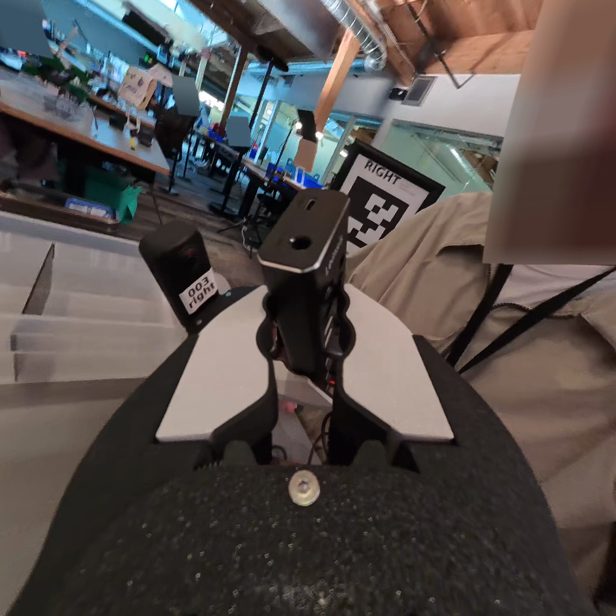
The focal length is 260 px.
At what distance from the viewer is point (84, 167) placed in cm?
130.4

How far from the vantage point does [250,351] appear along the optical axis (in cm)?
8.6

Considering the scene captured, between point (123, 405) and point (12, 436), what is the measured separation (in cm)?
29.8

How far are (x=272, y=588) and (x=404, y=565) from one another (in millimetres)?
20

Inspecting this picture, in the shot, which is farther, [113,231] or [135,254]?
[113,231]

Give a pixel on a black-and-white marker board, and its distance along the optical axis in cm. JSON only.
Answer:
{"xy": [383, 206], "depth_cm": 65.9}

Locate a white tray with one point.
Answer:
(66, 316)

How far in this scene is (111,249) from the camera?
410mm

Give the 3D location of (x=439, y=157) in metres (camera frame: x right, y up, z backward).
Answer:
(1.911, 2.201, -3.768)

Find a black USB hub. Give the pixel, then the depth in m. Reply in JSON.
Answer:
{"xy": [303, 240], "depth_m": 0.102}

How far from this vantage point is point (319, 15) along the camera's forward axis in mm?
3263

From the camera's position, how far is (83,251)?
0.392 metres

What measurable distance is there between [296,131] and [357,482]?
2.918 metres

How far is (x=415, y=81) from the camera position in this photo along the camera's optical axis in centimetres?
376.6

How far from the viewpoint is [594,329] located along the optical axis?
0.918 feet

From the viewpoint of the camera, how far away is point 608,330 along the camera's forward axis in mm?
256

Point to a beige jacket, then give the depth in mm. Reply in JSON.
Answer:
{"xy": [466, 300], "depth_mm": 375}

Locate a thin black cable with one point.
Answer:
(323, 426)

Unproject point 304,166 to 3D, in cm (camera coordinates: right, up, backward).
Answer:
(-2.8, 130.6, -239.4)

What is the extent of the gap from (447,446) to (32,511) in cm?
32.1

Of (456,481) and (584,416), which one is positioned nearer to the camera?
(456,481)

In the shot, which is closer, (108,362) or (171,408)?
(171,408)
